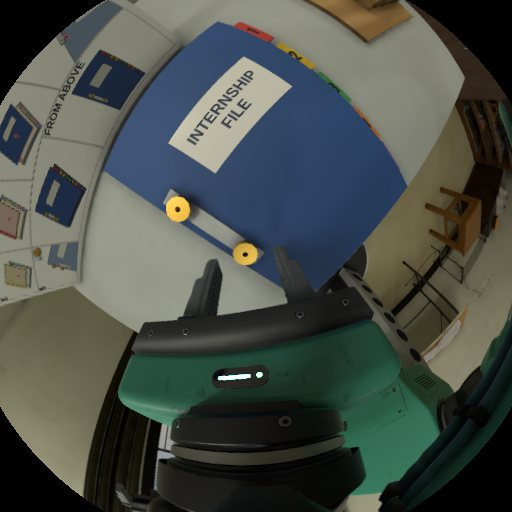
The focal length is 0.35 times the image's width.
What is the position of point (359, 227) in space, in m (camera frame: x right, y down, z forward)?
(0.125, -0.034, 0.190)

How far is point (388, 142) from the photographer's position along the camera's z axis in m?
0.158

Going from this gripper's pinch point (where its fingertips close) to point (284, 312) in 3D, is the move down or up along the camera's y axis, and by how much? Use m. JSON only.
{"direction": "down", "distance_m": 0.018}

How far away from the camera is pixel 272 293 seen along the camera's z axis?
10.03 inches

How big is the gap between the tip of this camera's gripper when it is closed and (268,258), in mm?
44

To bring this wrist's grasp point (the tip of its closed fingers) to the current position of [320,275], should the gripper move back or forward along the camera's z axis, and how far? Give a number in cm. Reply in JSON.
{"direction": "forward", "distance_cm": 5.4}

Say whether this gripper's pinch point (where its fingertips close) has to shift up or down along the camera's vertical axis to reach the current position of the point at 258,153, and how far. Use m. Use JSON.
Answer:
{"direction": "up", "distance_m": 0.102}

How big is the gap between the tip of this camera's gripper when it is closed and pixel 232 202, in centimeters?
6.0

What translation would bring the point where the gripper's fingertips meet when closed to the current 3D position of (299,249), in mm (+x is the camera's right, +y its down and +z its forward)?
(57, -13, 35)

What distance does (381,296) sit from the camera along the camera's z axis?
1385 mm

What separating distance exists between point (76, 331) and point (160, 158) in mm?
1427

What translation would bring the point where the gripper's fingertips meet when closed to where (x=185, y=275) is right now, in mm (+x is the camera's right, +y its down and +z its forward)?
(-89, 21, 68)

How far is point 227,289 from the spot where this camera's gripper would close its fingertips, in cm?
9.8

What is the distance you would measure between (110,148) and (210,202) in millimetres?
162

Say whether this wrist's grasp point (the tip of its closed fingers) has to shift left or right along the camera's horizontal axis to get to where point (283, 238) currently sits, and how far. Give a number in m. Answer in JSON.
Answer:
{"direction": "right", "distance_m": 0.038}

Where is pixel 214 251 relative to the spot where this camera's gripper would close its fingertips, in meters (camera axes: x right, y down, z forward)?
(-0.043, -0.011, 0.054)

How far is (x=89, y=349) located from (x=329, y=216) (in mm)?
1478

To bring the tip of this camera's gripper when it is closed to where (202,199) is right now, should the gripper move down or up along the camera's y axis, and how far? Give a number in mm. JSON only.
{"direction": "up", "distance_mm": 62}

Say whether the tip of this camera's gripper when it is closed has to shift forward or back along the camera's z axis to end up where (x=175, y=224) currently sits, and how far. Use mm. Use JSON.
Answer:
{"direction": "forward", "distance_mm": 34}

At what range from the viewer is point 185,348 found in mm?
63
